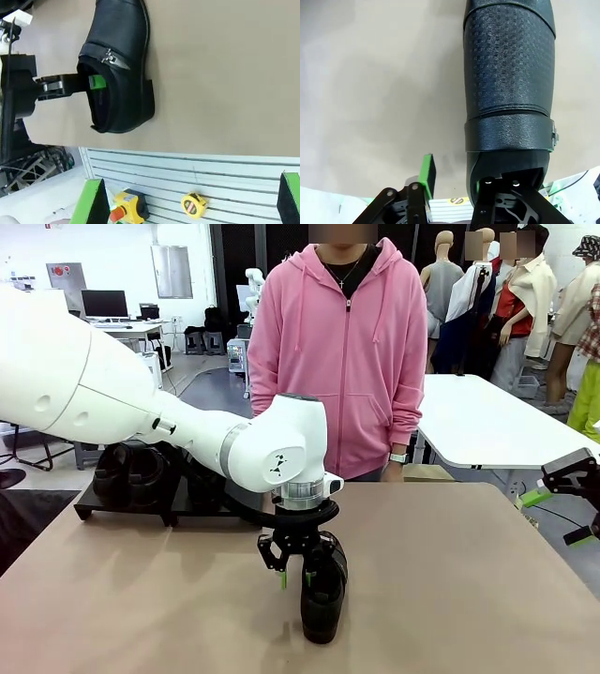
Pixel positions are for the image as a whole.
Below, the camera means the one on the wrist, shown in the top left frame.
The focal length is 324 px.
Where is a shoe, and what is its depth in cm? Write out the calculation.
Location: (118, 49)
Edge pixels: (81, 48), (149, 44)
Span in the image = √((149 − 81)² + (48 − 44)²) = 68 px
Physical span ≈ 10.5 cm
Depth = focal length × physical span ÷ span in the image = 324 × 10.5 ÷ 68 = 50.0 cm
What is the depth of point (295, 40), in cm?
34.7
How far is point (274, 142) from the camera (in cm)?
39.8
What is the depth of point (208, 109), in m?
0.456
